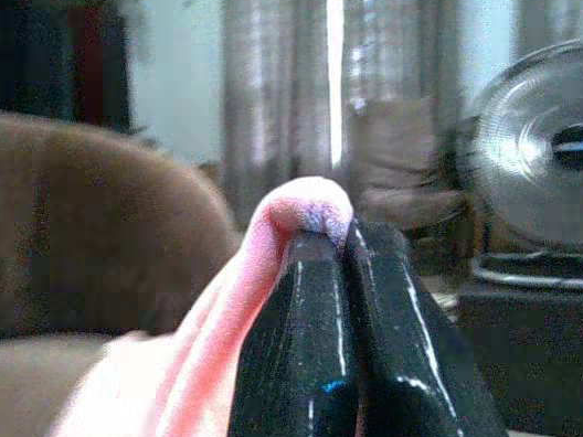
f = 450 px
### Can you tell me which is farther away, the spot at column 207, row 185 or the spot at column 229, row 295? Reply in plain English.
I think the spot at column 207, row 185.

### Figure out whether the spot at column 336, row 290 or the spot at column 171, row 424 is nearer the camera. Reply in plain English.
Pretty sure it's the spot at column 336, row 290.

### Measure the straight-line distance from the spot at column 568, row 144 to the spot at column 518, row 155. [m] Roughly is fine. Reply in plain English.
Best guess: 0.09m.

### From the camera, how far is the spot at column 568, row 144 in m? Roughly is fine. Reply in plain English.
It's roughly 0.90m from the lens.

